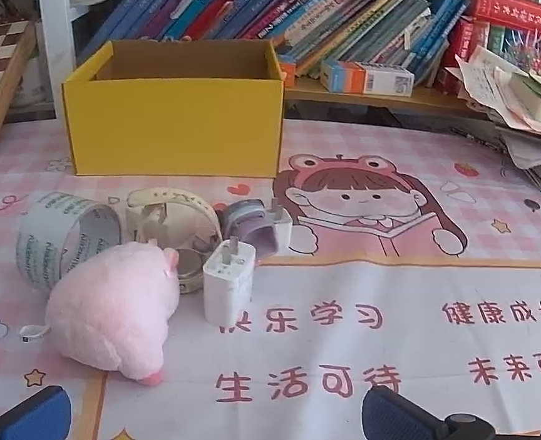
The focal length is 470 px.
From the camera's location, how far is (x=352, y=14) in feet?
2.329

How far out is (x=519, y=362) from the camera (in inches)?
13.31

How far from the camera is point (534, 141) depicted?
594 mm

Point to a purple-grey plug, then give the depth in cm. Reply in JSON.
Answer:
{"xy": [258, 226], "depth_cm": 36.8}

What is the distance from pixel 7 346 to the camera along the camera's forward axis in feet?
1.003

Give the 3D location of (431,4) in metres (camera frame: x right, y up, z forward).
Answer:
(0.284, 0.376, 0.714)

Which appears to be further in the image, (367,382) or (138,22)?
(138,22)

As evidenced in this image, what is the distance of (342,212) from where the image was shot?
494mm

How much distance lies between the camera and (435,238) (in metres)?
0.471

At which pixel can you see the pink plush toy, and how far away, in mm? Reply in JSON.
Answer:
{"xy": [113, 313], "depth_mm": 262}

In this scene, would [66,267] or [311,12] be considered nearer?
[66,267]

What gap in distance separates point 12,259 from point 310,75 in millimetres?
554

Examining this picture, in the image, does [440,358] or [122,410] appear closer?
[122,410]

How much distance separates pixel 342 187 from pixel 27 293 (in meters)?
0.357

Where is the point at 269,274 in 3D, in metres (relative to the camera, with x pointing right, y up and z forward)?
(-0.001, -0.047, 0.401)

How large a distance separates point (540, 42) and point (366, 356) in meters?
0.753

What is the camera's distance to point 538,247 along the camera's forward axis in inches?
19.08

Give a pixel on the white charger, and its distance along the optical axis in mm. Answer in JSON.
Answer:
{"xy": [227, 282], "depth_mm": 322}

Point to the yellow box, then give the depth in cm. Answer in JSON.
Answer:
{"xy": [175, 127], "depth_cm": 49.6}

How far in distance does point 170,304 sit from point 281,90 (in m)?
0.270

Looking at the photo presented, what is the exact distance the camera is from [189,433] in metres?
0.268
